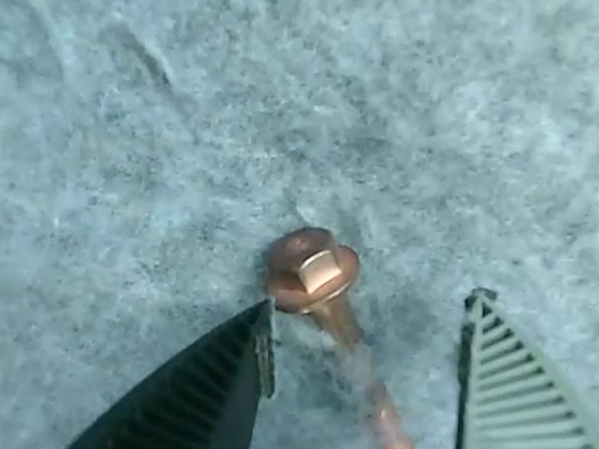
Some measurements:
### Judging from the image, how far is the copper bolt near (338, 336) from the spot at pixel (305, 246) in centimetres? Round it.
Approx. 2 cm

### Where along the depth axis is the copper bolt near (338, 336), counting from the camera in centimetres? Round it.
Approx. 13 cm

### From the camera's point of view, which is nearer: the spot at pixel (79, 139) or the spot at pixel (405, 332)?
The spot at pixel (79, 139)

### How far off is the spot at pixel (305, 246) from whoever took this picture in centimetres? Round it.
Approx. 12 cm

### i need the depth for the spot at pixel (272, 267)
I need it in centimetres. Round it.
Approx. 12 cm

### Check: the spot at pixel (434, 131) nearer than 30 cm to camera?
Yes

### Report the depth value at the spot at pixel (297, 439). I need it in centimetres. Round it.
Approx. 15 cm

